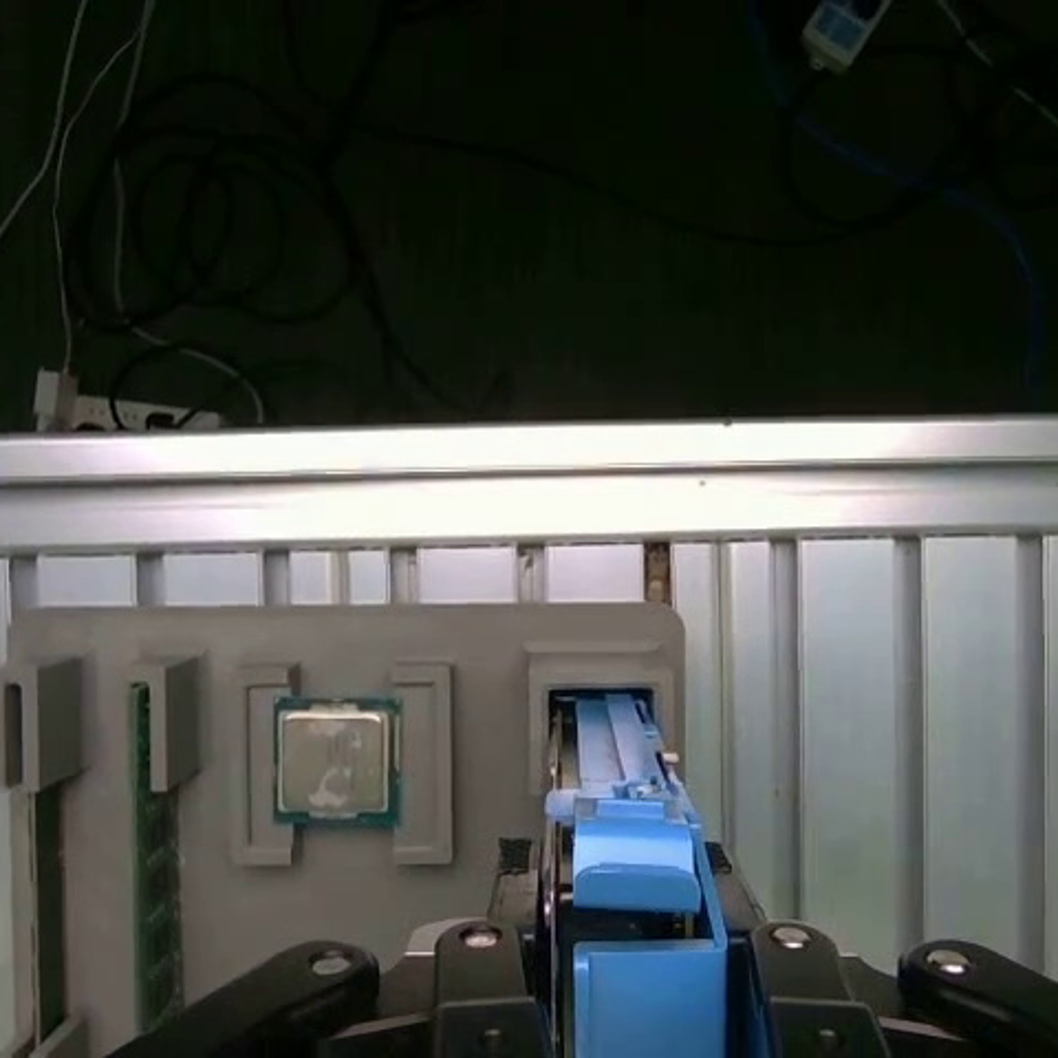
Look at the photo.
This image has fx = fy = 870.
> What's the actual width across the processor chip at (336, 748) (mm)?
35 mm.
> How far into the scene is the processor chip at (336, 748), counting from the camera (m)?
0.254 m.
